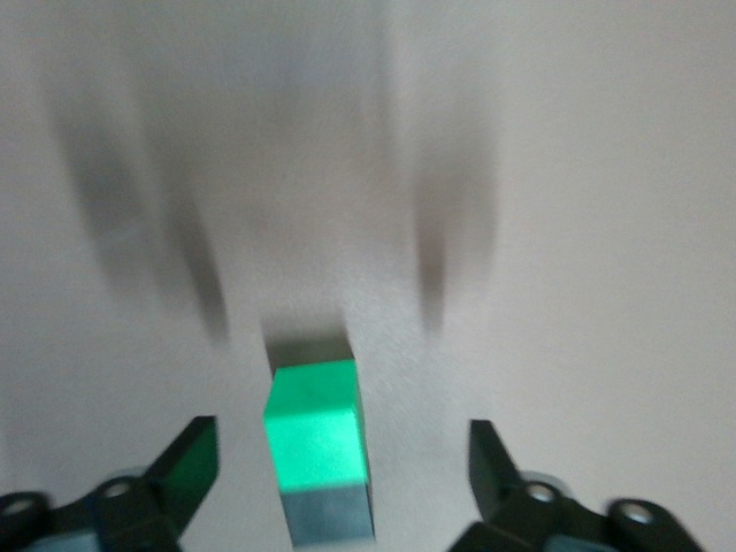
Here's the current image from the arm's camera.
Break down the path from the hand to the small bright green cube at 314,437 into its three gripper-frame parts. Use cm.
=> Left 1.1 cm, up 0.5 cm and back 0.1 cm.
